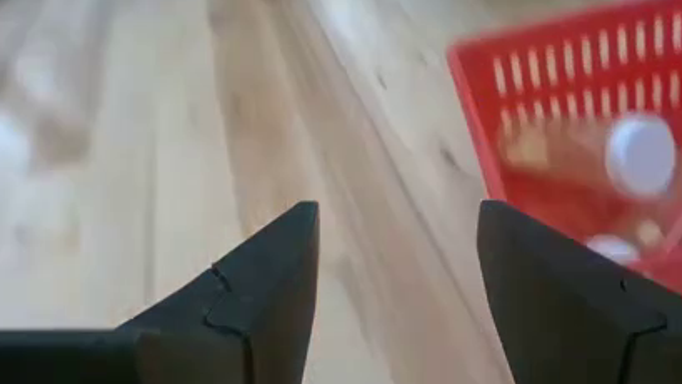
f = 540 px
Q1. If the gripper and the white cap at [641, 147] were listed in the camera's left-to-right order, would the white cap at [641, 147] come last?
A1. yes

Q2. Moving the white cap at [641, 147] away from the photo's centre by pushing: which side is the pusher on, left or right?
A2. left

